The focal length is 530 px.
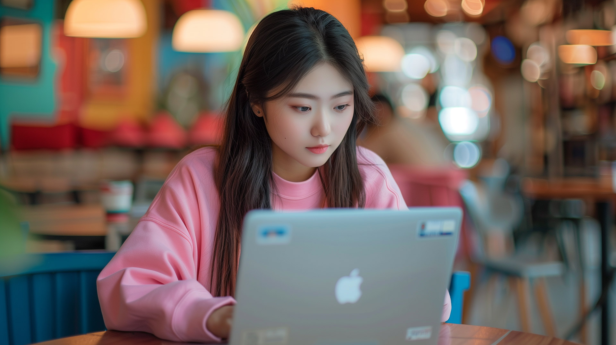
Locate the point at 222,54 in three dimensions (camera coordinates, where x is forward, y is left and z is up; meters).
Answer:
(9.81, 1.58, 2.19)

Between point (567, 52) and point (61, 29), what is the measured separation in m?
7.33

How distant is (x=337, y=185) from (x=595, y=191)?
1994 mm

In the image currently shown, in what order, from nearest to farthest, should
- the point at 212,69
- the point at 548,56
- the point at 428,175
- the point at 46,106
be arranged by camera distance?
the point at 428,175 < the point at 46,106 < the point at 548,56 < the point at 212,69

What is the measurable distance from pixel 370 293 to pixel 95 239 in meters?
1.10

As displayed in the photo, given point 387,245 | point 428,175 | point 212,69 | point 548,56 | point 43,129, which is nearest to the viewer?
point 387,245

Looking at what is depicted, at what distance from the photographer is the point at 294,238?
1.89 ft

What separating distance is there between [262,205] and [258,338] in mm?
514

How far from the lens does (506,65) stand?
38.7 ft

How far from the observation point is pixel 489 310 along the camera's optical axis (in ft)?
10.3

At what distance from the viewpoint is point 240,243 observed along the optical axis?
3.49 feet

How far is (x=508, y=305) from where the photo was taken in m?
3.45

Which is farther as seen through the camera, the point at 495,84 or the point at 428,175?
the point at 495,84

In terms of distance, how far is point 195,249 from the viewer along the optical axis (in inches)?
38.9

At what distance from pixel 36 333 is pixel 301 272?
2.27 feet

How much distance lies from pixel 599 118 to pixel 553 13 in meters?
1.61

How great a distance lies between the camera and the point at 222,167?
109 centimetres

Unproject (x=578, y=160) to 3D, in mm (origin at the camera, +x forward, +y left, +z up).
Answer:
(6883, -3527, 157)

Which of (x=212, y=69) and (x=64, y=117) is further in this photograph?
(x=212, y=69)

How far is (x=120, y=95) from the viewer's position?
29.7 ft

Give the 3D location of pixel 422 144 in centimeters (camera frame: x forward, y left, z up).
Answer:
(409, -89, 22)

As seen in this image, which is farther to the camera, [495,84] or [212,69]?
[495,84]

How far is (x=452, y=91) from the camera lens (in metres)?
13.4
